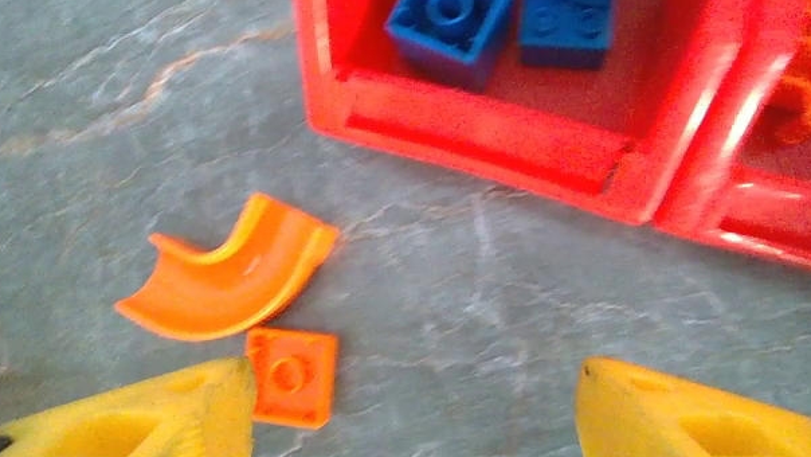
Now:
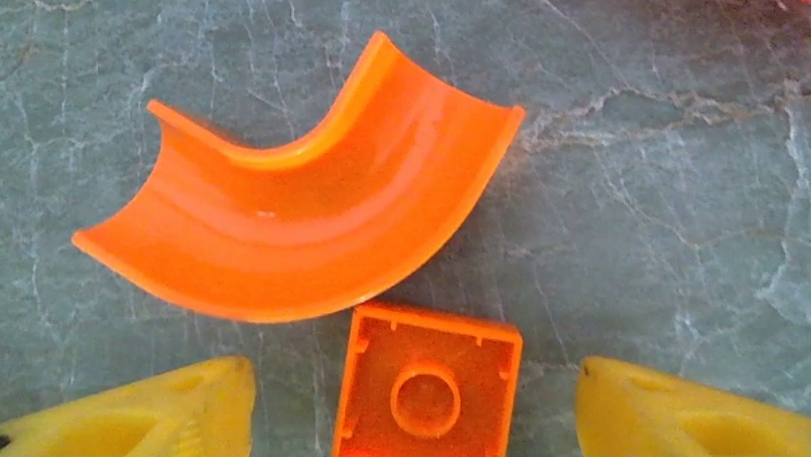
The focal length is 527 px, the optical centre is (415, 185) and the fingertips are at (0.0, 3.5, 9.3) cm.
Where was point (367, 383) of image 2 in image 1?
[258, 368]
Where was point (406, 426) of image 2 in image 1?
[276, 388]
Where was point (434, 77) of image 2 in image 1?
[293, 208]
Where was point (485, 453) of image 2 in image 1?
[315, 401]
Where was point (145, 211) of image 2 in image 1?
[152, 289]
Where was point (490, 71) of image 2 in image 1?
[324, 201]
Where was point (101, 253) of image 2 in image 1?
[130, 313]
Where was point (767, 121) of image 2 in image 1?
[464, 216]
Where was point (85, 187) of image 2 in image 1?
[123, 279]
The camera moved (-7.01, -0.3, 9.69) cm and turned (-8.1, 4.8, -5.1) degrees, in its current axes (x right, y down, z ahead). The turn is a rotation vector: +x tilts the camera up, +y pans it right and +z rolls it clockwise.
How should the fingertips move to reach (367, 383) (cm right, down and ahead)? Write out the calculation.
Same point in image 1: (258, 368)
Lens distortion: small
Corrected for the turn = (258, 368) rotated by (8.1, -4.8, 5.1) degrees = (203, 276)
Parallax in x = 203 - 367 = -164 px
Pixels from centre = 203 - 415 = -212 px
Depth = (focal length * move right - pixels from centre * move ahead) / parallax = (527 * (-7.01) - (-212) * 9.69) / (-164) = (-3694.27 - (-2054.28)) / (-164) = -1639.99 / (-164) = 10.0 cm
Right of the camera = (x - centre x) * depth / focal length = (367 - 415) * 10.0 / 527 = -0.9 cm
Down from the camera = (y - centre y) * depth / focal length = (383 - 185) * 10.0 / 527 = 3.8 cm
Offset = (right, down, depth) - fingertips = (-0.9, 3.8, 10.0) - (0.0, 3.5, 9.3) = (-0.9, 0.3, 0.7) cm
Would closing now pinch that exact spot? yes
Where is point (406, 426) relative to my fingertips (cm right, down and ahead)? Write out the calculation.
Same point in image 1: (276, 388)
Lens distortion: small
Corrected for the turn = (276, 388) rotated by (8.1, -4.8, 5.1) degrees = (220, 296)
Parallax in x = 220 - 406 = -186 px
Pixels from centre = 220 - 415 = -195 px
Depth = (focal length * move right - pixels from centre * move ahead) / parallax = (527 * (-7.01) - (-195) * 9.69) / (-186) = (-3694.27 - (-1889.55)) / (-186) = -1804.72 / (-186) = 9.7 cm
Right of the camera = (x - centre x) * depth / focal length = (406 - 415) * 9.7 / 527 = -0.2 cm
Down from the camera = (y - centre y) * depth / focal length = (426 - 185) * 9.7 / 527 = 4.4 cm
Offset = (right, down, depth) - fingertips = (-0.2, 4.4, 9.7) - (0.0, 3.5, 9.3) = (-0.2, 0.9, 0.4) cm
Would closing now pinch that exact spot? maybe
